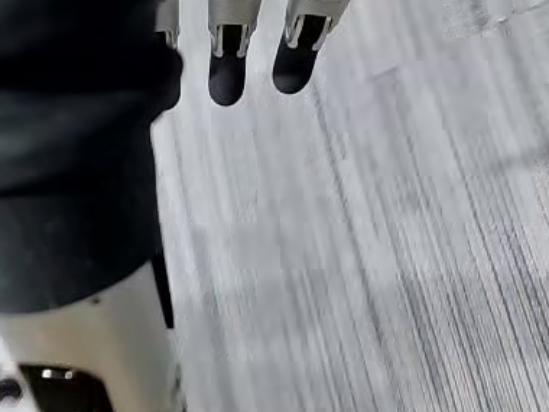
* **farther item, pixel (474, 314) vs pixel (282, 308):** pixel (282, 308)
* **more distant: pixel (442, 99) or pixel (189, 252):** pixel (189, 252)
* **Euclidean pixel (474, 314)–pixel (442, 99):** 244 mm
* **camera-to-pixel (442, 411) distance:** 563 mm
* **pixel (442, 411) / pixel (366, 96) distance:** 382 mm
